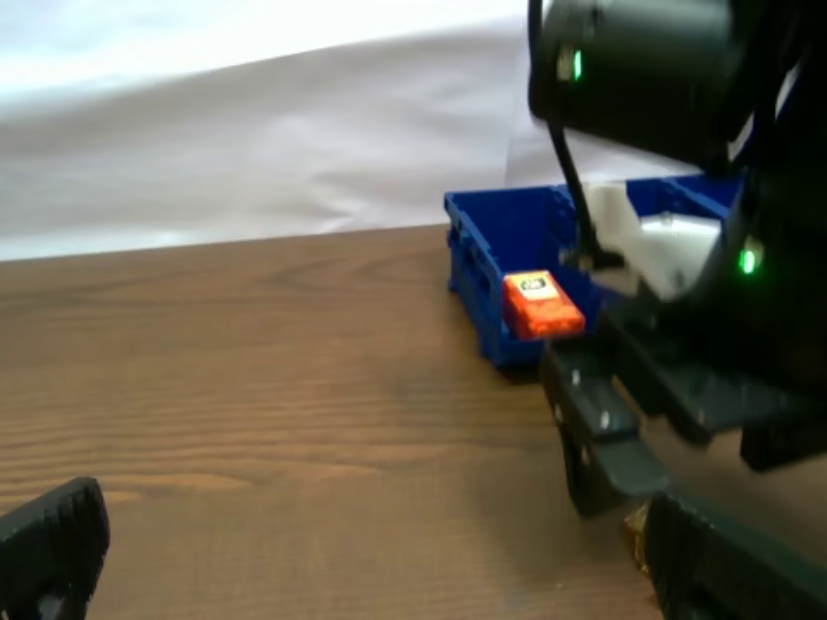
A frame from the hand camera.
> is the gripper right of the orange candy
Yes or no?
no
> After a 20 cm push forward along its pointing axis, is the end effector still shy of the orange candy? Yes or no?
yes
